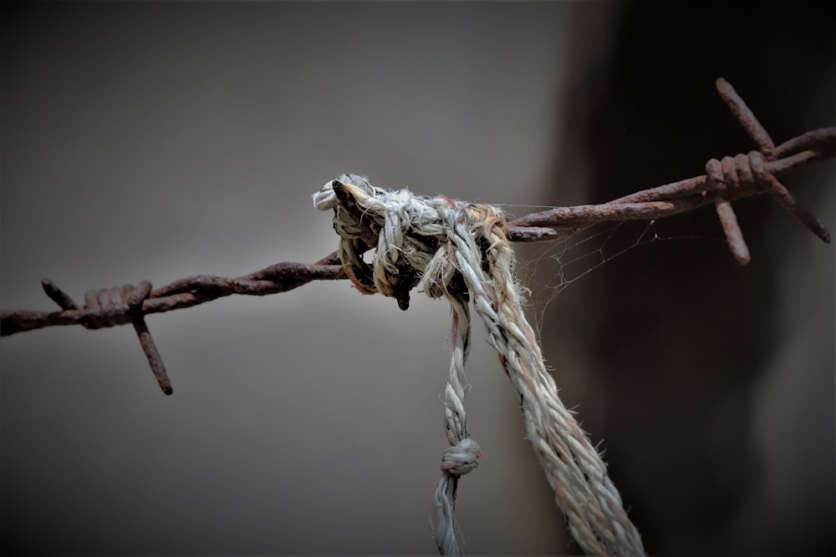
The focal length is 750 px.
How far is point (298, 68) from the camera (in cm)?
20.9
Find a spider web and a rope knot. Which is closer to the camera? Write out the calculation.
Spider web: pixel (580, 259), depth ≈ 16.5 cm
Rope knot: pixel (400, 235), depth ≈ 13.6 cm
Compare the depths: 13.6 < 16.5
Answer: rope knot
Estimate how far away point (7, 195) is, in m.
0.218
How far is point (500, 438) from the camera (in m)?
0.199
